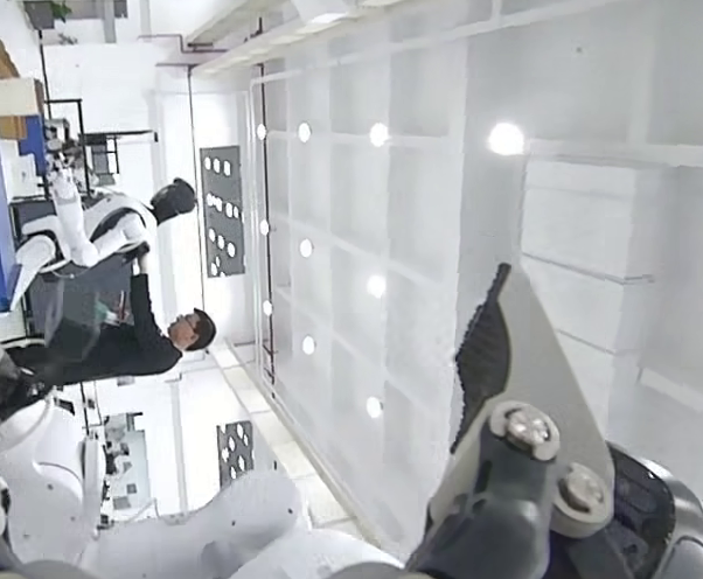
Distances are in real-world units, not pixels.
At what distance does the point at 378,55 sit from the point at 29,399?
8839mm

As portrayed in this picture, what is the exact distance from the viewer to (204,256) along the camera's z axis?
386.64 inches

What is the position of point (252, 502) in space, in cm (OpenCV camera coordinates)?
(-12.3, 27.0, 71.6)

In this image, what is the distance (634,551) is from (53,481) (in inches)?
20.86

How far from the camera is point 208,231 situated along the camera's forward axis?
972.7 centimetres

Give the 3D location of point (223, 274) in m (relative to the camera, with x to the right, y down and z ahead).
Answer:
(-2.298, -0.252, 10.108)

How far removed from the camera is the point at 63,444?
0.46 m

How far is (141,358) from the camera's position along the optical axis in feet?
9.19

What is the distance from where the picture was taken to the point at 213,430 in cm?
965.9

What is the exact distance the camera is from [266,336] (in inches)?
429.17

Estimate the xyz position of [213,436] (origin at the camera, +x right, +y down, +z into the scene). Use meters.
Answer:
(-2.369, 2.571, 9.682)

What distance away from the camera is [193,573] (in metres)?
0.68

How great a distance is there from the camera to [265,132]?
1002.2 cm

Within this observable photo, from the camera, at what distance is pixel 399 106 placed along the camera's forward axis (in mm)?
8365
